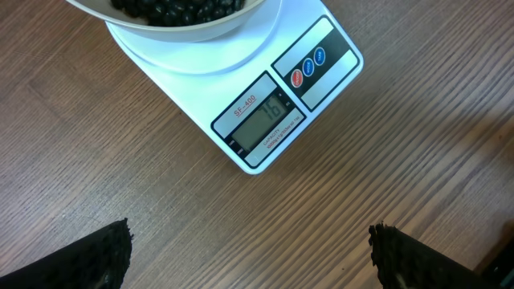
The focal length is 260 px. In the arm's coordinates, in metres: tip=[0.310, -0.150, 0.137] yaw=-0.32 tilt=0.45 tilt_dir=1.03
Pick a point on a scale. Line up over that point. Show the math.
Scale: pixel (254, 80)
Going straight down, the gripper lands at: (239, 177)
Gap right in the image ≈ 0.011 m
Gap up in the image ≈ 0.086 m
Image right, in the arm's axes = (cos(yaw), sin(yaw)) = (cos(-0.32), sin(-0.32)) = (0.949, -0.315)
Image up, in the arm's axes = (-sin(yaw), cos(yaw)) = (0.315, 0.949)
Move = gap right * image right + gap up * image up = 0.011 * (0.949, -0.315) + 0.086 * (0.315, 0.949) = (0.038, 0.078) m
New position = tip + move = (0.310, -0.150) + (0.038, 0.078) = (0.348, -0.072) m
Length of the move = sqrt(0.038^2 + 0.078^2) = 0.087 m
Lined up before moving (within 0.02 m)? 0.087 >= 0.02, so no
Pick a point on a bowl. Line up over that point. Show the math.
Bowl: pixel (198, 32)
Going straight down, the gripper lands at: (239, 177)
Gap right in the image ≈ -0.027 m
Gap up in the image ≈ 0.093 m
Image right, in the arm's axes = (cos(yaw), sin(yaw)) = (cos(-0.32), sin(-0.32)) = (0.949, -0.315)
Image up, in the arm's axes = (-sin(yaw), cos(yaw)) = (0.315, 0.949)
Move = gap right * image right + gap up * image up = -0.027 * (0.949, -0.315) + 0.093 * (0.315, 0.949) = (0.004, 0.097) m
New position = tip + move = (0.310, -0.150) + (0.004, 0.097) = (0.314, -0.053) m
Length of the move = sqrt(0.004^2 + 0.097^2) = 0.097 m
Lined up before moving (within 0.02 m)? 0.097 >= 0.02, so no
